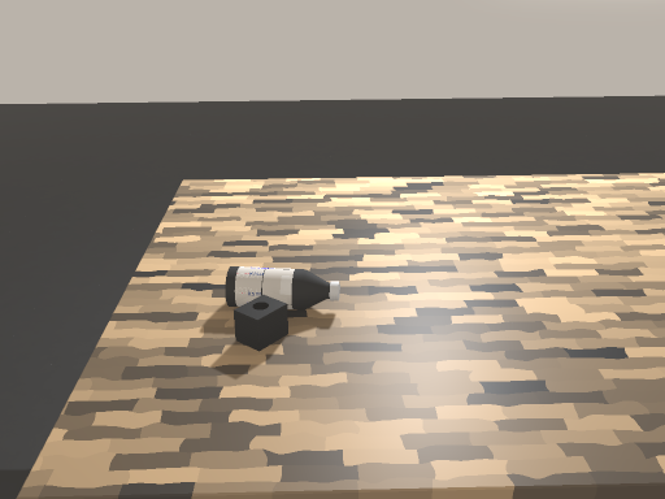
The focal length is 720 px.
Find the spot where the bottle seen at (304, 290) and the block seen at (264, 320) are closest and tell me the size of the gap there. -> 1.0 in.
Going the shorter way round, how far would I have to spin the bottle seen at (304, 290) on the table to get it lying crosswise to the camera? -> 6 degrees.
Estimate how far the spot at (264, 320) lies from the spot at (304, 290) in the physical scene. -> 4.1 in.
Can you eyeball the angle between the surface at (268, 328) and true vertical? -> 0 degrees.
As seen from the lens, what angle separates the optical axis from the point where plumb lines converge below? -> 66 degrees.
